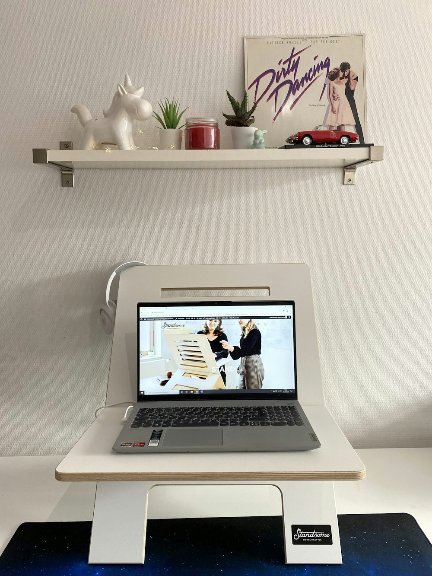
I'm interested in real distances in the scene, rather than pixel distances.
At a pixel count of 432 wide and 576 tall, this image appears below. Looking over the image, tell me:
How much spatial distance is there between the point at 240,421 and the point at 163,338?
11.1 inches

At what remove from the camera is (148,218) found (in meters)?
1.41

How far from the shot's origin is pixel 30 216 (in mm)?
1394

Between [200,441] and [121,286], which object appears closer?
[200,441]

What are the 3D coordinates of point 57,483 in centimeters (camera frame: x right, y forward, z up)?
(-42, 129, -52)

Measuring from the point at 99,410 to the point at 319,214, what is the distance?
31.9 inches

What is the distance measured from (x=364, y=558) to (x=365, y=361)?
590 mm

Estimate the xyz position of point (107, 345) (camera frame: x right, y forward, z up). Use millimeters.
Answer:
(-322, 1448, -169)

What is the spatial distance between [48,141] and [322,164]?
0.77 metres

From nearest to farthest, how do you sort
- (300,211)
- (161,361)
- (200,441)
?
(200,441)
(161,361)
(300,211)

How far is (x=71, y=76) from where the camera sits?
1354 mm

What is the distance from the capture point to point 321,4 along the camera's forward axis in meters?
1.35

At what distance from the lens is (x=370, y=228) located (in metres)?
1.42

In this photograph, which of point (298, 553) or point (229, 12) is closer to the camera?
point (298, 553)

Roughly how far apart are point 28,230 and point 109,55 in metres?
0.54

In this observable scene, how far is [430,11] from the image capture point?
4.44ft

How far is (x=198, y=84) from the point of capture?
4.48ft

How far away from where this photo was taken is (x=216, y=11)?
135cm

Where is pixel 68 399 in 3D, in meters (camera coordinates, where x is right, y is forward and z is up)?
(-0.44, 1.46, -0.33)

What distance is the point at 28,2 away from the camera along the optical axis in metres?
1.33

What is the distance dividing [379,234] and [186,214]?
0.57 meters

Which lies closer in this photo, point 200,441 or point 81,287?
point 200,441

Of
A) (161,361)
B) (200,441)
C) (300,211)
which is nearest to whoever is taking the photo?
(200,441)
